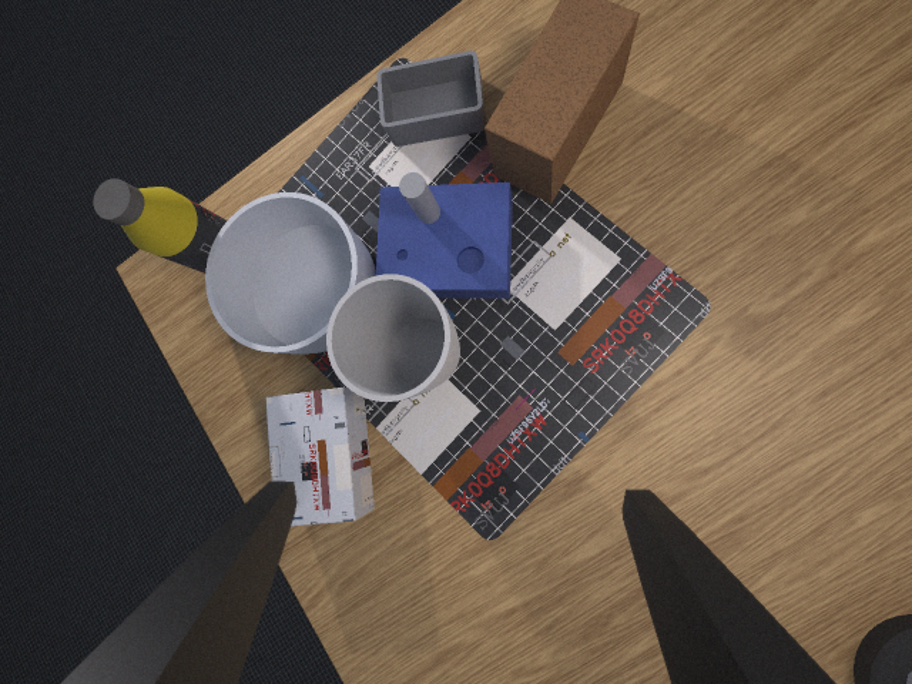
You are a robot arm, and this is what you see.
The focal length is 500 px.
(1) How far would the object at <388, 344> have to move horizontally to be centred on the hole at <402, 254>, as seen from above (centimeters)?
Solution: 7.9
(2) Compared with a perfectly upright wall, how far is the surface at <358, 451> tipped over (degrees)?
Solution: 0
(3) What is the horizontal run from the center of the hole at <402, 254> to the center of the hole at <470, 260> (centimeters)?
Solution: 5.8
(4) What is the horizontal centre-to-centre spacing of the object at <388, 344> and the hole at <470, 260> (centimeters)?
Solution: 8.5
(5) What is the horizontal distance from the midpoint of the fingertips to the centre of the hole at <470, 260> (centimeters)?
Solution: 13.7
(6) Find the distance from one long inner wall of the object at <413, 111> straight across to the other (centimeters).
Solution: 4.8
